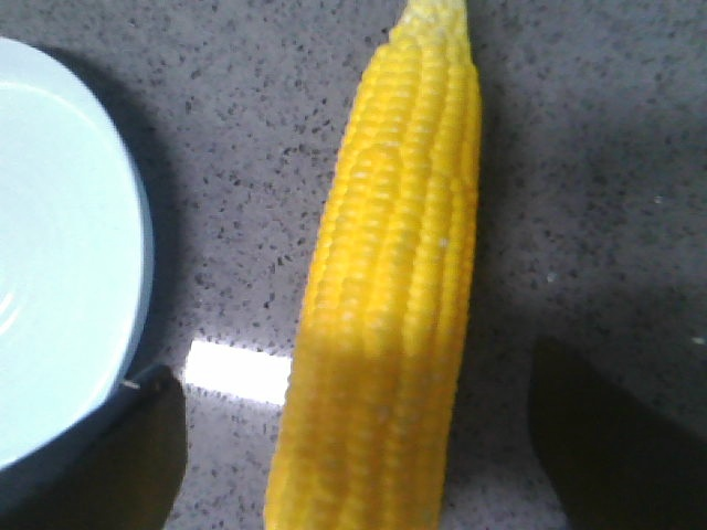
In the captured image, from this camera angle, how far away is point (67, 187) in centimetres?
21.6

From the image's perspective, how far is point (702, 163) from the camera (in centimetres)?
17.3

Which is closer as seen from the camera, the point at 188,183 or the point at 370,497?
the point at 370,497

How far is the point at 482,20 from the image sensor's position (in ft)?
0.64

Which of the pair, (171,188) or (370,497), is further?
(171,188)

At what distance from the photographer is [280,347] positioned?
196 mm

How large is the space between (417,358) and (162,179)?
0.13m

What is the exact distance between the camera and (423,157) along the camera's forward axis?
5.83 inches

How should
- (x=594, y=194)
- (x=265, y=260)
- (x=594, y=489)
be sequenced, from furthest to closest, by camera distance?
(x=265, y=260)
(x=594, y=194)
(x=594, y=489)

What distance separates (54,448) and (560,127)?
169 millimetres

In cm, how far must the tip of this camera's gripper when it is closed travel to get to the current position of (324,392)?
2.6

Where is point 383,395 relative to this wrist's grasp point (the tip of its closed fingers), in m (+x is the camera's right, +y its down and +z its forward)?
(0.006, 0.004, 0.021)

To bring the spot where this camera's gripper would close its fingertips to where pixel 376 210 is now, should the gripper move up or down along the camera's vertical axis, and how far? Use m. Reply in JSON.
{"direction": "up", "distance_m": 0.043}

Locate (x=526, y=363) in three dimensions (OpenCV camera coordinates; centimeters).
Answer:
(5.7, 3.6, 17.7)

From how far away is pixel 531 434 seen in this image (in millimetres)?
120

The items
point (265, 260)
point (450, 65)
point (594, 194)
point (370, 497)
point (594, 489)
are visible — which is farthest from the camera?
point (265, 260)

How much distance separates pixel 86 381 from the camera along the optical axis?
201 millimetres

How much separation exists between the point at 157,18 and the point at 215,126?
0.178ft

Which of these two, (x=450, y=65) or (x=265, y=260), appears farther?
(x=265, y=260)

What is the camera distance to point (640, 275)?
0.567ft

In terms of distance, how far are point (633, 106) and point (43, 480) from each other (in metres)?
0.19

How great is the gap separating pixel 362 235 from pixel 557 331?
7.6 cm

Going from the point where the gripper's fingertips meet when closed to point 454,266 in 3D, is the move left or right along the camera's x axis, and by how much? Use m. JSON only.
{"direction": "right", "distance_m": 0.025}

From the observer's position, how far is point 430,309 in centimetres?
14.2

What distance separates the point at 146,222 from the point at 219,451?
87 mm

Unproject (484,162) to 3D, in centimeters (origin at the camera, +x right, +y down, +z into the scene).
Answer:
(4.6, -3.1, 18.7)

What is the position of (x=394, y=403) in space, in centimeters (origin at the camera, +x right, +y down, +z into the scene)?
(1.1, 3.8, 13.8)
